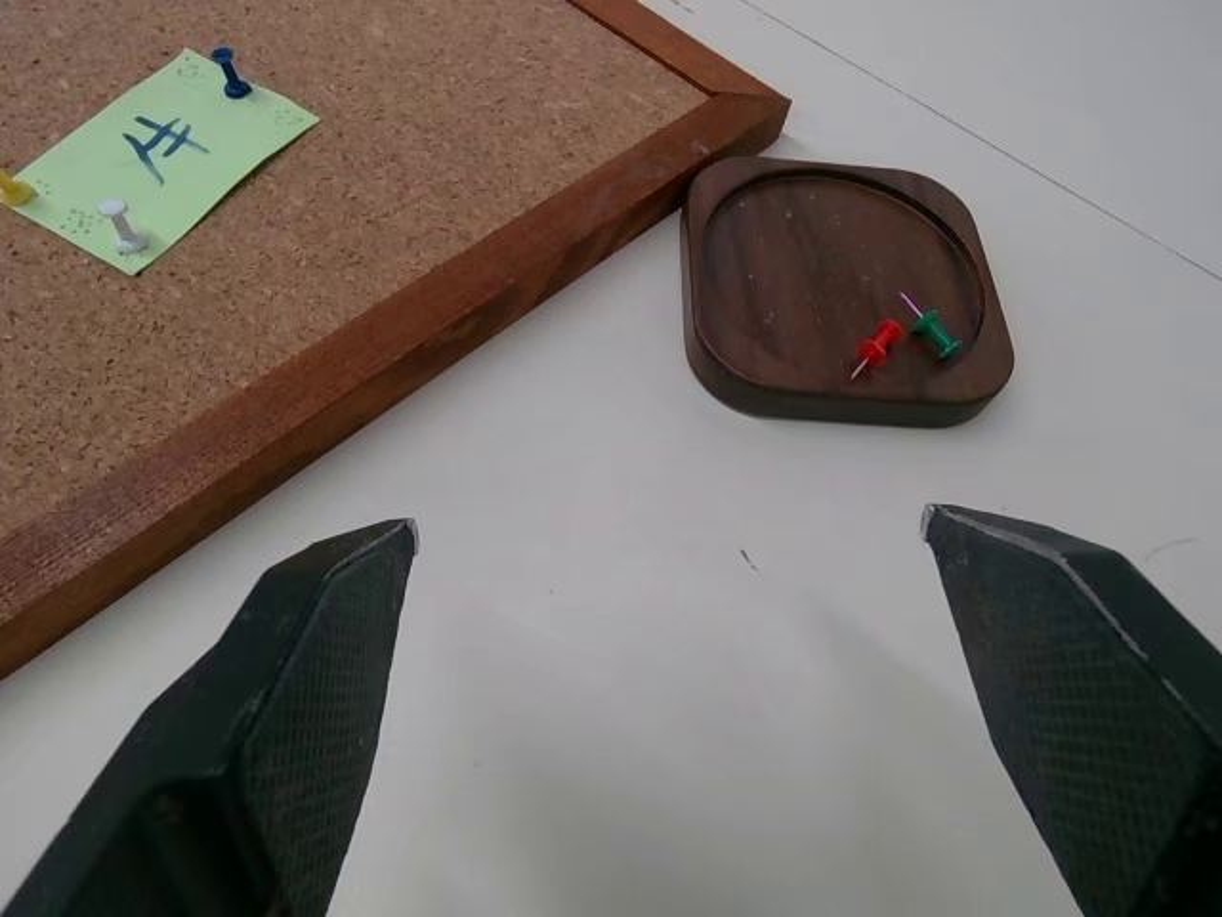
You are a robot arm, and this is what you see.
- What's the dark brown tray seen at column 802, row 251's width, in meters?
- around 0.09 meters
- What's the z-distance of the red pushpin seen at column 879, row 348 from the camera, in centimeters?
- around 19 centimeters
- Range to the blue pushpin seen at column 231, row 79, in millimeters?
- around 219 millimeters
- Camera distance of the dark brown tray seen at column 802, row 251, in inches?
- around 8 inches
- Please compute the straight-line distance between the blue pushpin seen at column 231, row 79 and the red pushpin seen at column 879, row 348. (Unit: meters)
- around 0.20 meters
